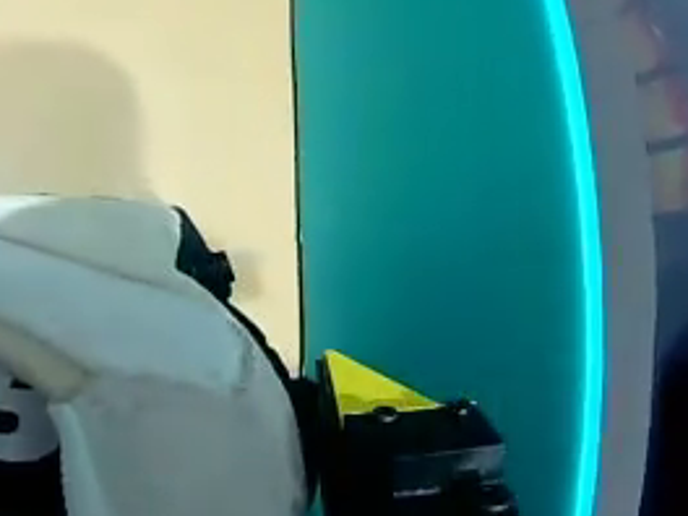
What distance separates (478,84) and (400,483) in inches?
3.57

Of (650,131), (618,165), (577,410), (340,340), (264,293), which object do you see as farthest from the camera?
(650,131)

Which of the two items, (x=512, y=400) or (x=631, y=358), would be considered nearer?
(x=512, y=400)

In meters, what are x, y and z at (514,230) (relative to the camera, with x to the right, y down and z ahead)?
(0.038, -0.005, 0.118)

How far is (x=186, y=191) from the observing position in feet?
0.652

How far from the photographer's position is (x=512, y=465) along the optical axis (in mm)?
118

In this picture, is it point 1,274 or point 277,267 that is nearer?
point 1,274

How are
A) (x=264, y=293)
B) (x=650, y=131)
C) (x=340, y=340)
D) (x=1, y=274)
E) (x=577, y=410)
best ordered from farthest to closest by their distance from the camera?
(x=650, y=131) → (x=264, y=293) → (x=340, y=340) → (x=577, y=410) → (x=1, y=274)

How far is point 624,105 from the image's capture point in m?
0.355

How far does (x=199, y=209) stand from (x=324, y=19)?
86 millimetres

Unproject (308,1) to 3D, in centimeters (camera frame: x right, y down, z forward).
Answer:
(-1.3, -10.2, 20.4)

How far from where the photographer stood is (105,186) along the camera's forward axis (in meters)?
0.184

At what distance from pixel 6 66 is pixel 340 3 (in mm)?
127

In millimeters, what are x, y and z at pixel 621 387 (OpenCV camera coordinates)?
(190, 94, 339)

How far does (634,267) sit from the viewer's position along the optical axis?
349 mm

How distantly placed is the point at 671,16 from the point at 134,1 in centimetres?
47.0

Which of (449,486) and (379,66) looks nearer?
(449,486)

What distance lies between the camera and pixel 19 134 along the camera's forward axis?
0.170 metres

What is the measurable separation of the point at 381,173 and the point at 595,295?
80 mm

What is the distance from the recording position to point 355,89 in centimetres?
17.7

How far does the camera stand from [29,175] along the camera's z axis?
171 mm

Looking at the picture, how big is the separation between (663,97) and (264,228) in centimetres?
36.1

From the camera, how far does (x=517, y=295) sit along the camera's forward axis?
0.387ft
